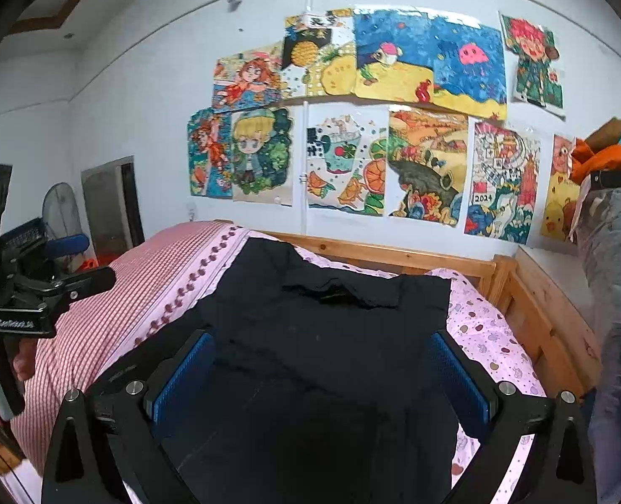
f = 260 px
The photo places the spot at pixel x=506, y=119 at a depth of 55.4 cm.
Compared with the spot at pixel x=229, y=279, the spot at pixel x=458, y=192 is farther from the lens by 15.5 cm.
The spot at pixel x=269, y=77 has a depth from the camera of 75.3 cm.
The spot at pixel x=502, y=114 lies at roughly 54.8 cm from the camera.
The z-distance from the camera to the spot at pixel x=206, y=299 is 49.4 cm.
